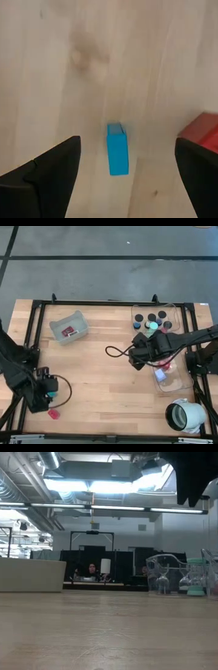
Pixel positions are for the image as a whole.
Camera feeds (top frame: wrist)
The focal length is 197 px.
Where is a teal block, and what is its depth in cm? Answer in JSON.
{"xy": [117, 149], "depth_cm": 15.6}
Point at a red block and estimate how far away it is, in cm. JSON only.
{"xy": [216, 134], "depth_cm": 16.4}
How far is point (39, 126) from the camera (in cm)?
21.7
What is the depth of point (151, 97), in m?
0.218
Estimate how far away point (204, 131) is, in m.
0.180
